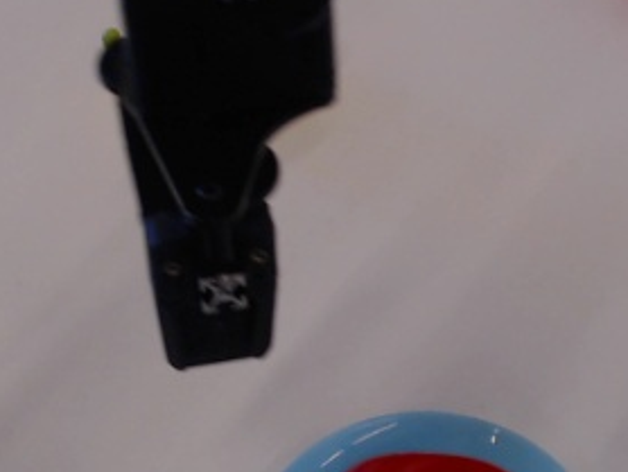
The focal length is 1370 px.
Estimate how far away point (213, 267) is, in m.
0.31
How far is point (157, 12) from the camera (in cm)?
29.7
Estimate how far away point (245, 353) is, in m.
0.35
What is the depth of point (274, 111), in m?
0.32
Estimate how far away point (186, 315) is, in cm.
33.5
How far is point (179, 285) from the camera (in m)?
0.32
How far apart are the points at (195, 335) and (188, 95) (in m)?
0.06
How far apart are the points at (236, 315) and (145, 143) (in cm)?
6.2
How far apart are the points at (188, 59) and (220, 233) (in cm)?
4.1
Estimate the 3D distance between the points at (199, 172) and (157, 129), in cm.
1.9
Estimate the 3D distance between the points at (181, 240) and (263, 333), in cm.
4.1
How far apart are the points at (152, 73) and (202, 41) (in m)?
0.01
